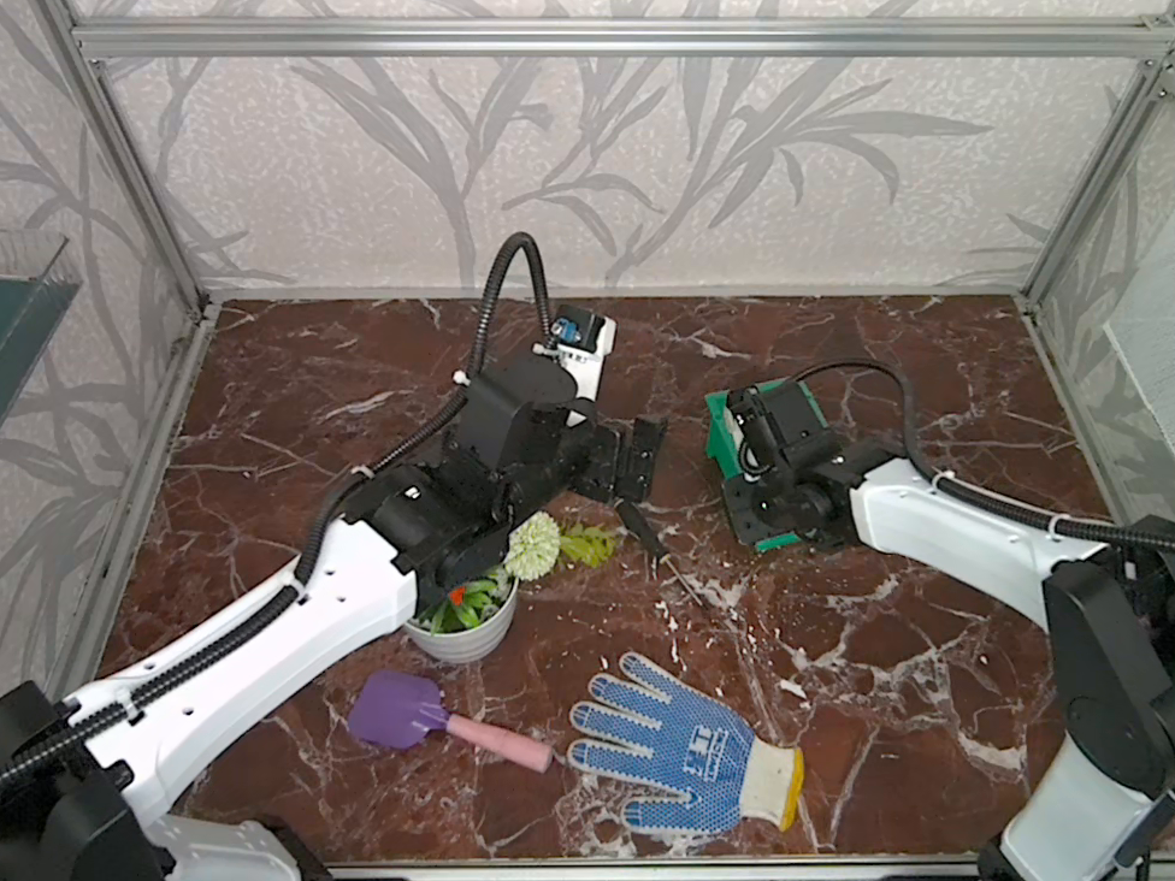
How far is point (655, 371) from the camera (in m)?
1.157
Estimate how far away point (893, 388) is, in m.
1.137
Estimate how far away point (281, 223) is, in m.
1.183
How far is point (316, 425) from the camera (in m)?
1.097
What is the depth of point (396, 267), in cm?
124.6
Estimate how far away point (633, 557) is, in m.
0.982
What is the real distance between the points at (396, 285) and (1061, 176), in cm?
90.2
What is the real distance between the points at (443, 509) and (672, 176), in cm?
71.2
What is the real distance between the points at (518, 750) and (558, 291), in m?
0.644
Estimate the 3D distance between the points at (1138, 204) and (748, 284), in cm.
48.6
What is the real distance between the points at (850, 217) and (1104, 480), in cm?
45.7
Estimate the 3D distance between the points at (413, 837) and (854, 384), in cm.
73.3
